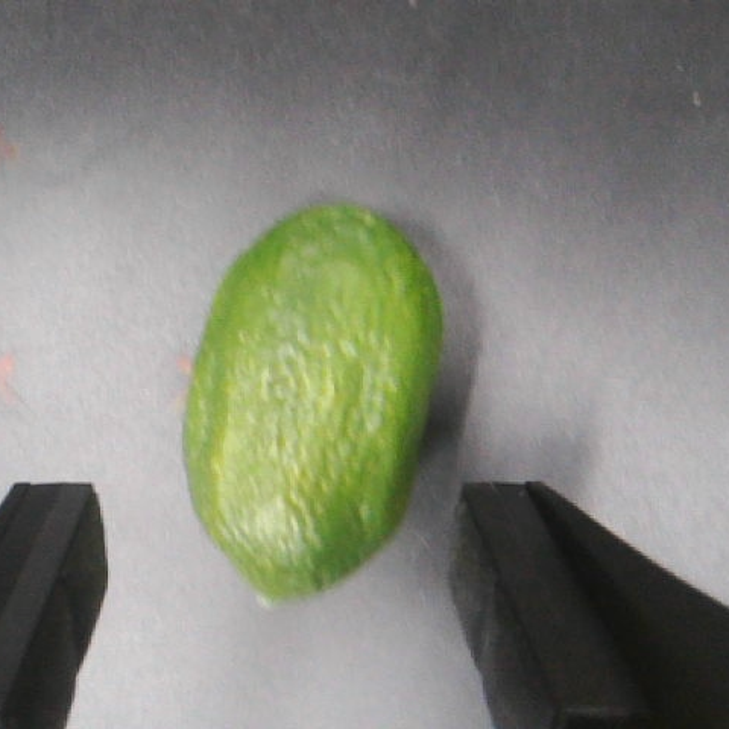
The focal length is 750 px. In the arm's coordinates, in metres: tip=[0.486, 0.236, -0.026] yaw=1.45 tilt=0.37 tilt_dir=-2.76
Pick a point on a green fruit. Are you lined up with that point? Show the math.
Green fruit: pixel (319, 356)
Going straight down, the gripper lands at: (289, 494)
Gap right in the image ≈ 0.005 m
Gap up in the image ≈ 0.026 m
Image right, in the arm's axes = (cos(yaw), sin(yaw)) = (cos(1.45), sin(1.45)) = (0.121, 0.993)
Image up, in the arm's axes = (-sin(yaw), cos(yaw)) = (-0.993, 0.121)
Move = gap right * image right + gap up * image up = 0.005 * (0.121, 0.993) + 0.026 * (-0.993, 0.121) = (-0.025, 0.008) m
New position = tip + move = (0.486, 0.236) + (-0.025, 0.008) = (0.461, 0.244) m
Distance to move = sqrt((-0.025)^2 + 0.008^2) = 0.026 m
Lined up (within 0.02 m)? 0.026 >= 0.02, so no
